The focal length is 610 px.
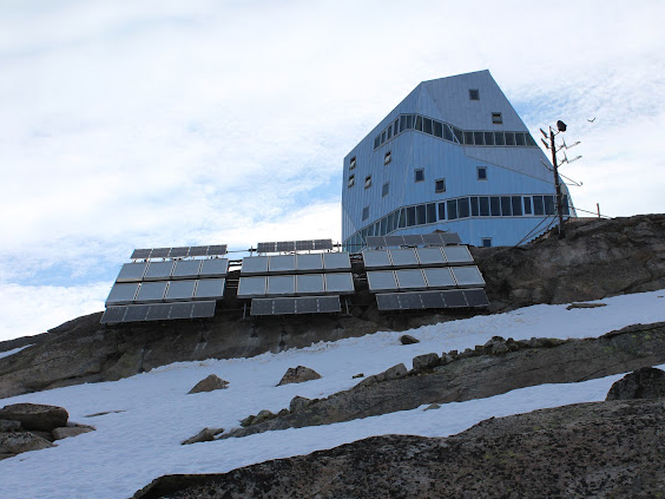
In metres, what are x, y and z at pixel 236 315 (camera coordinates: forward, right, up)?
(30.98, -4.88, -3.35)

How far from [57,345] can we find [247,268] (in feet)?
33.1

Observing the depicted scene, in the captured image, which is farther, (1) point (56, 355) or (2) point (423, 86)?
(2) point (423, 86)

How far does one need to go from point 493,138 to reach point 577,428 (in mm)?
49330

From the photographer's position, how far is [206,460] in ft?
39.5

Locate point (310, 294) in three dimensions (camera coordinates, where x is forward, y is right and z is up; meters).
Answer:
(30.89, -1.11, -2.27)

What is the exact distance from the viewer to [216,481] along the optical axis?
598cm

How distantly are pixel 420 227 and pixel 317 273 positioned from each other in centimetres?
1948

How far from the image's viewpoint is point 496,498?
17.6ft

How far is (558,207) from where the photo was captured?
34.4m

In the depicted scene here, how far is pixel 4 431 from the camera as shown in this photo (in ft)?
53.7

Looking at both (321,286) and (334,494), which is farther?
(321,286)

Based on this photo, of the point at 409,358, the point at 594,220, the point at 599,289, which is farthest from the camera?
the point at 594,220

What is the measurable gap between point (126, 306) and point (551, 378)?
22640mm

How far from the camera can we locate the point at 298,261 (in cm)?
3390

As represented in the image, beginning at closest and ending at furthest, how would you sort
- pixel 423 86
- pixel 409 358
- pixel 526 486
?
pixel 526 486 < pixel 409 358 < pixel 423 86

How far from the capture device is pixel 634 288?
28.5m

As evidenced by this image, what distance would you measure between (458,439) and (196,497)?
9.05ft

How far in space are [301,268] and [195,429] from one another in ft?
58.7

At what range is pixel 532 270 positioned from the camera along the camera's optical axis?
31.3 metres

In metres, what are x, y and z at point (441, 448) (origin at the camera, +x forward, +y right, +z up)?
(6.22, 1.12, -2.04)

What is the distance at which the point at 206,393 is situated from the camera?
2071 cm

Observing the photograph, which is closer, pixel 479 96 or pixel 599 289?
pixel 599 289
